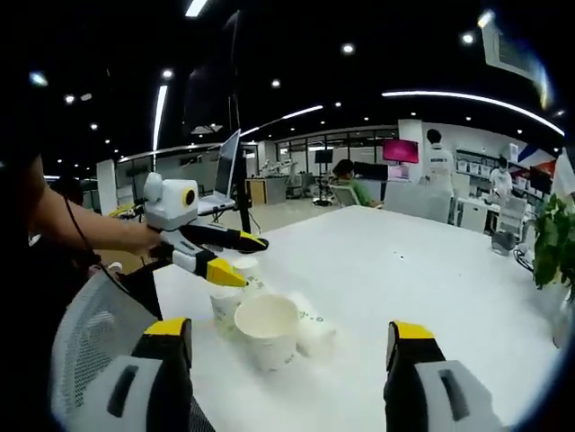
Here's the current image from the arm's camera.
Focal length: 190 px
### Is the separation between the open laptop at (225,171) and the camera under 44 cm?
nope

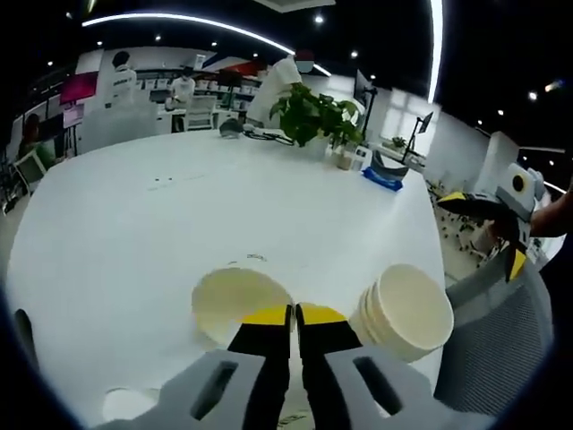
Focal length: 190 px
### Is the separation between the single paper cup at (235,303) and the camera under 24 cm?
yep

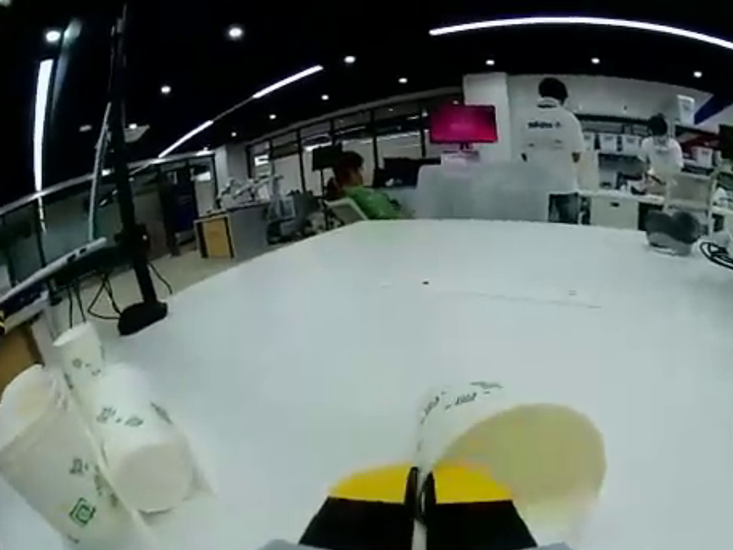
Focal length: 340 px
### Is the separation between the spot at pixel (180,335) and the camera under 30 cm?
nope

